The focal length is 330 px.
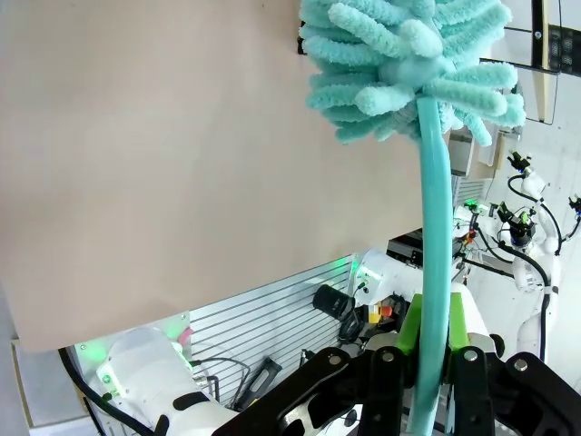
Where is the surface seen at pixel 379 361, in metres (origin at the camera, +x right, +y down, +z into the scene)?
(0.026, 0.039, 0.095)

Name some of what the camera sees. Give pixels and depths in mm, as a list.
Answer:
- duster handle (434, 227): 100 mm

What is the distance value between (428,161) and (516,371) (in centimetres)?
7.4

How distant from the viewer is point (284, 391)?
88mm

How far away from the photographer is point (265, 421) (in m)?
0.077

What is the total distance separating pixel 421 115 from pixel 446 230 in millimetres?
40

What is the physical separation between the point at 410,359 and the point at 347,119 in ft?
0.313

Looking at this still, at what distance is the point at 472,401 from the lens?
2.77 inches

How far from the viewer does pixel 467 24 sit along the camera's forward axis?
4.07 inches

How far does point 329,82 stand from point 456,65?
0.053 meters

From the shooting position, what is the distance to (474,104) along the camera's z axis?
95mm

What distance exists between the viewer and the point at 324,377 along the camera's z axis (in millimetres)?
92

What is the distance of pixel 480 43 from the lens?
0.104m

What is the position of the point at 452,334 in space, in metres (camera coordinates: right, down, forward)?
(0.055, 0.035, 0.103)

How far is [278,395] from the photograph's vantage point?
0.283ft
